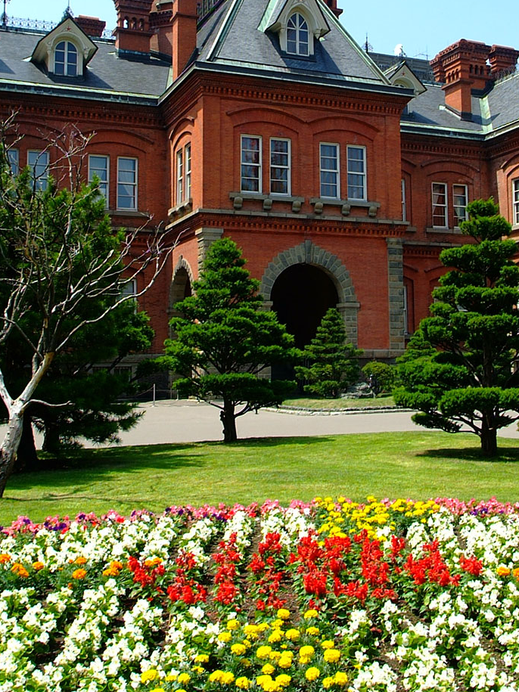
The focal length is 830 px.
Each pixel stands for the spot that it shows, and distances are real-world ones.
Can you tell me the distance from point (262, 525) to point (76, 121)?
82.9ft

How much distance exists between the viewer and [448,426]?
14.1 meters

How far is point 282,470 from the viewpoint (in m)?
11.6

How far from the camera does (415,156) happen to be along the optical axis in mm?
35038

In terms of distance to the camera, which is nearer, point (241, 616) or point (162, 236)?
point (241, 616)

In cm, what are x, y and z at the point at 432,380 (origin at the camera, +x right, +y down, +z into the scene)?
(286, 56, 1389)

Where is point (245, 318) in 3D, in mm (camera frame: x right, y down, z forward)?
(-281, -564, 16477)

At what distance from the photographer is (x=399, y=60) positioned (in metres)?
43.2

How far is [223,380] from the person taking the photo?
52.2 ft

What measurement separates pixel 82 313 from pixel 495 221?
6.97m

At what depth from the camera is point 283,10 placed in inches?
1098

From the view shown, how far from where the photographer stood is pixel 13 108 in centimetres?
2848

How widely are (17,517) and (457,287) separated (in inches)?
337

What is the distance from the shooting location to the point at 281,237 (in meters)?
27.9

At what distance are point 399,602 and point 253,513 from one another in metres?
2.51

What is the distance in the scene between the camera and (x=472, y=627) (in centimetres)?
525

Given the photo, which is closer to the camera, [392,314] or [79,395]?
[79,395]

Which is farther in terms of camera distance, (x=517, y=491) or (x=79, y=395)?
(x=79, y=395)

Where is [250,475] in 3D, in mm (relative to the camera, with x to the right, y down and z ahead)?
(-119, 1701, 11113)

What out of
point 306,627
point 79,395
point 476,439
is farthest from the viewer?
point 476,439

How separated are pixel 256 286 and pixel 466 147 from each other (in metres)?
22.0

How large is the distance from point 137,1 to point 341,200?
14309mm

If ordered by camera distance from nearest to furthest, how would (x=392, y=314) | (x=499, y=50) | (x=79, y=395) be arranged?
1. (x=79, y=395)
2. (x=392, y=314)
3. (x=499, y=50)
